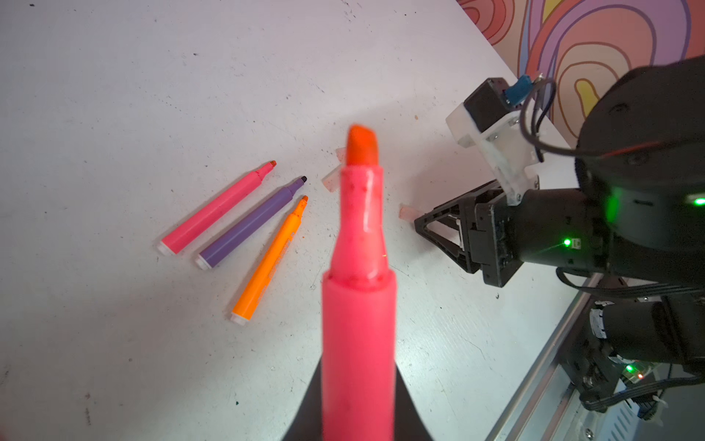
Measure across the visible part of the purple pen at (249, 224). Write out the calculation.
Real size ≈ 12.0 cm
Opposite edges: (199, 266), (305, 177)
Apparent size = √((305 − 199)² + (266 − 177)²) = 138 px
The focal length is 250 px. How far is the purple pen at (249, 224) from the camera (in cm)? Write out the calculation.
Distance = focal length × real size ÷ apparent size = 250 × 12.0 ÷ 138 = 21.7 cm
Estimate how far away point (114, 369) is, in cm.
17.1
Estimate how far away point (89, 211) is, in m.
0.197
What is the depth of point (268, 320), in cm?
21.2
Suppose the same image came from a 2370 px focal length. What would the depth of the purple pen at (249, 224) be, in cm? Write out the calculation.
Distance = focal length × real size ÷ apparent size = 2370 × 12.0 ÷ 138 = 206.1 cm
